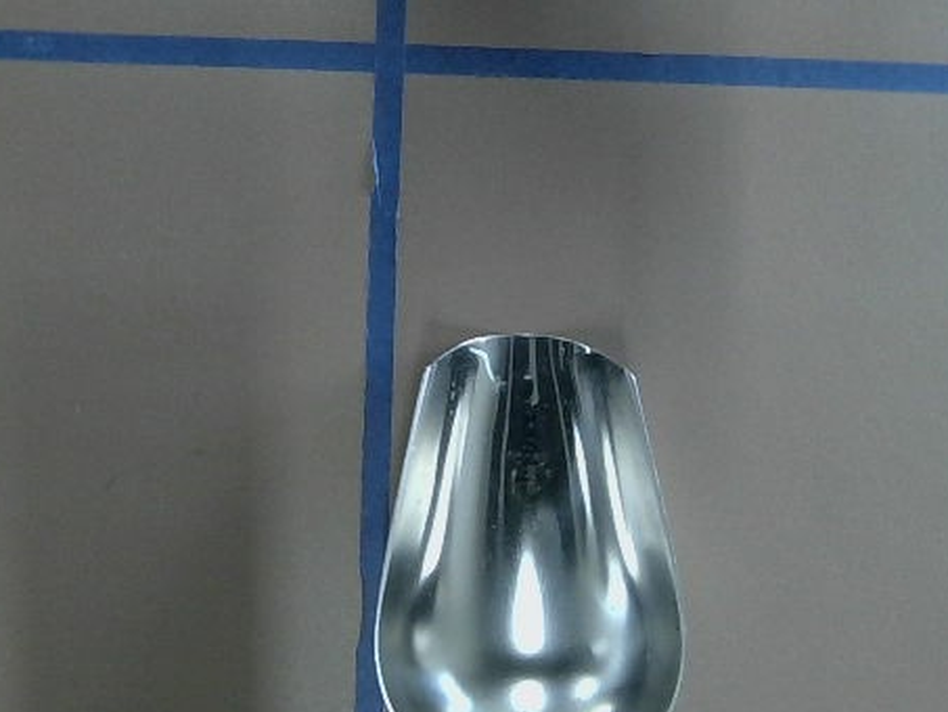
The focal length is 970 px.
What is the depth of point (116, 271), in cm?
33.9
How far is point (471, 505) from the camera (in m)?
0.327
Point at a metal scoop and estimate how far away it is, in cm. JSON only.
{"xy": [528, 616], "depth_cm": 32.2}
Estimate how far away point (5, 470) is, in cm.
34.0
